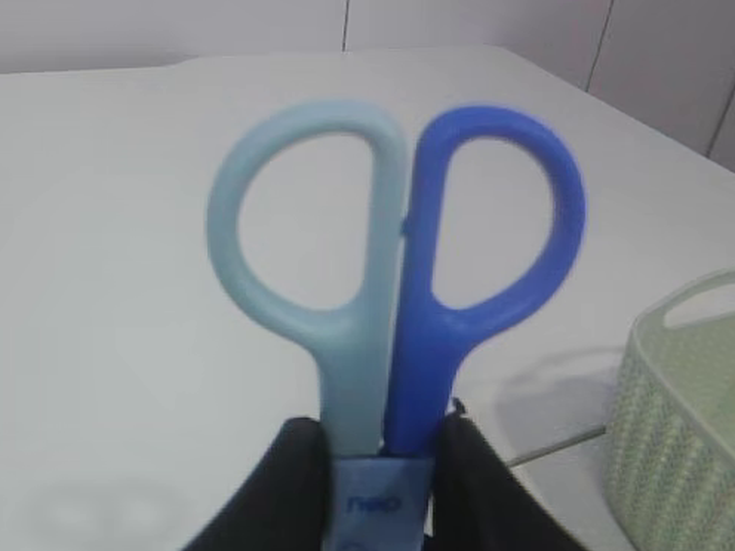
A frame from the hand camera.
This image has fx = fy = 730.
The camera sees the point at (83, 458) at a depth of 32.8 cm.
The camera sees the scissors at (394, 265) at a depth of 10.3 cm.
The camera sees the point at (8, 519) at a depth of 29.9 cm.
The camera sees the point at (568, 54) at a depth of 100.4 cm.
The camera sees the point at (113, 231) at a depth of 48.1 cm.
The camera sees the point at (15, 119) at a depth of 60.3 cm.
